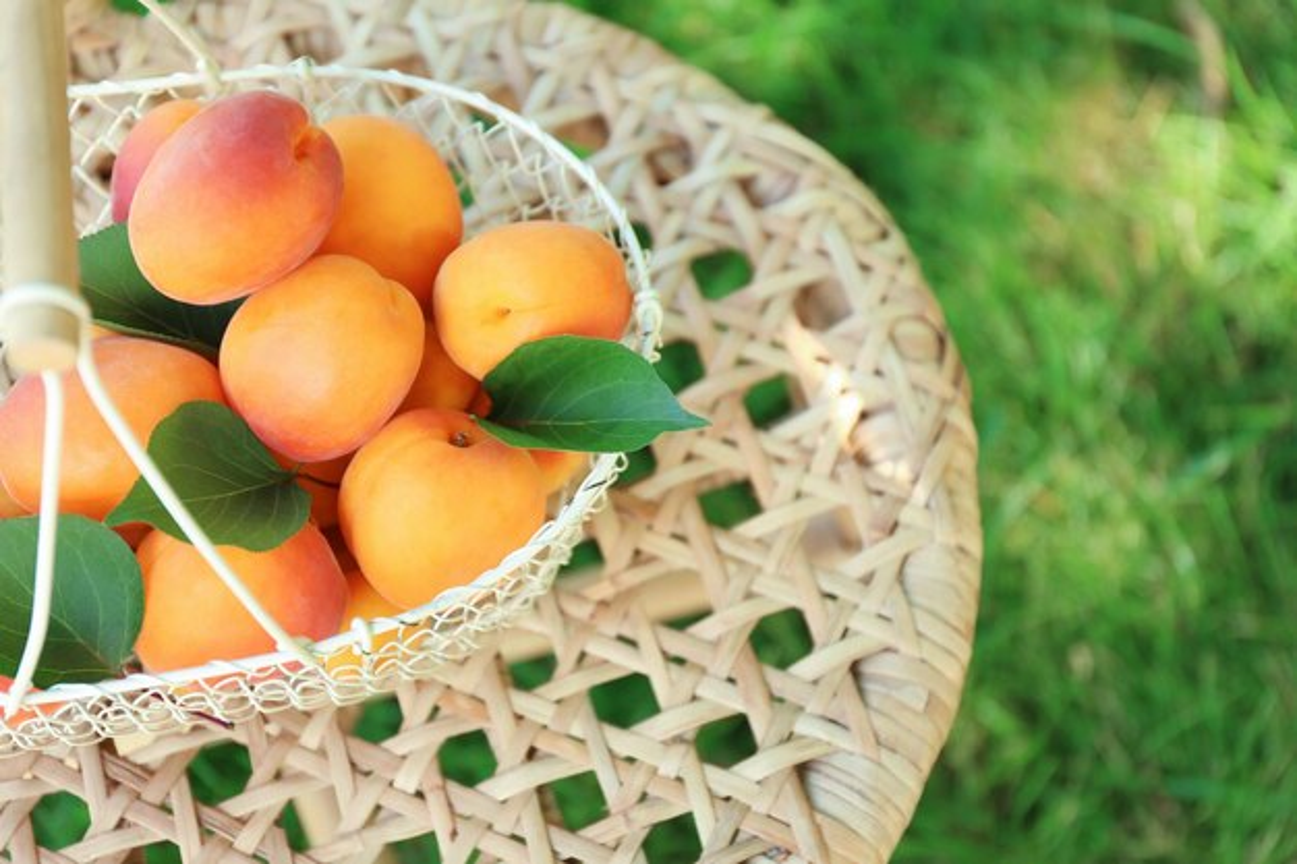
How wide does the hand have to open to take the apricot near x=235, y=199 in millimeters? Leave out the unit.

51

How far does the green leaf near x=581, y=398 lie from the point of view of this shot in millimeters? Leave out the unit.

512

